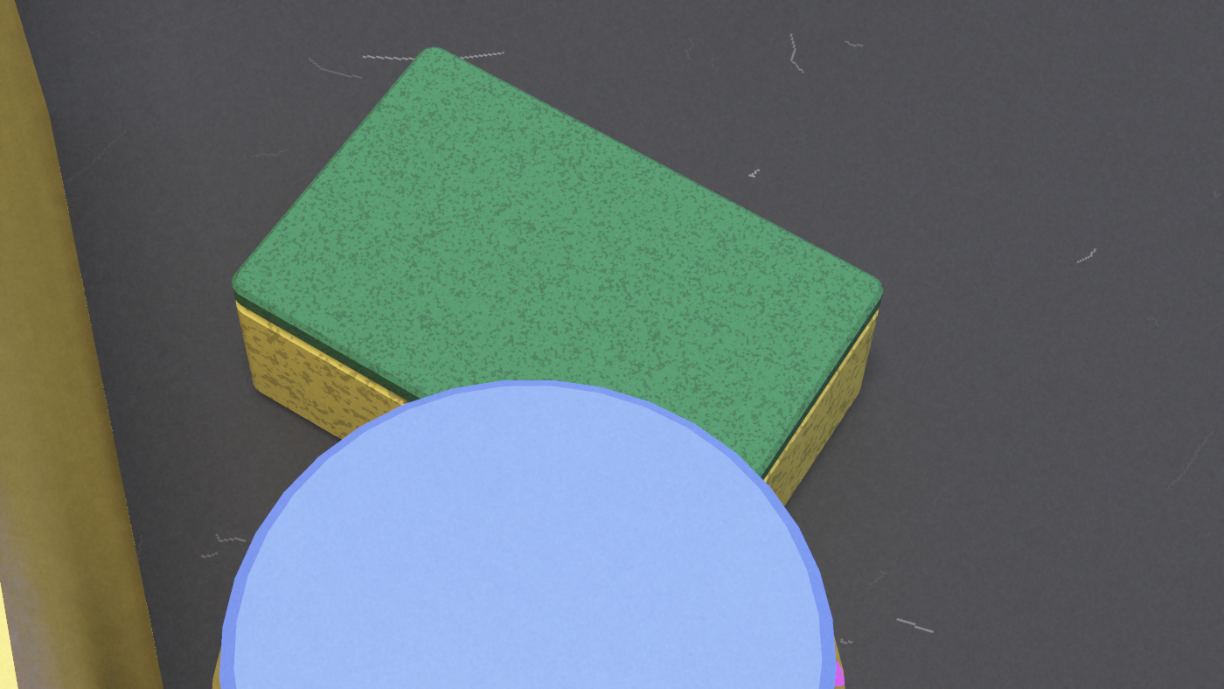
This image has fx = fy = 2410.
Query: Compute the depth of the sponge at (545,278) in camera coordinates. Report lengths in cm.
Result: I'd estimate 45.6cm.
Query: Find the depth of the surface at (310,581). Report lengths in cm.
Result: About 30.7cm from the camera.
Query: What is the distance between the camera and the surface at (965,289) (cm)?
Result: 50.5cm from the camera.
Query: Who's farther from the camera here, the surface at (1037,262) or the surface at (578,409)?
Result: The surface at (1037,262), by depth.
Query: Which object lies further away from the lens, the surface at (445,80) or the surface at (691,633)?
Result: The more distant is the surface at (445,80).
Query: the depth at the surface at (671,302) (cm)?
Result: Estimated at 45.4cm.
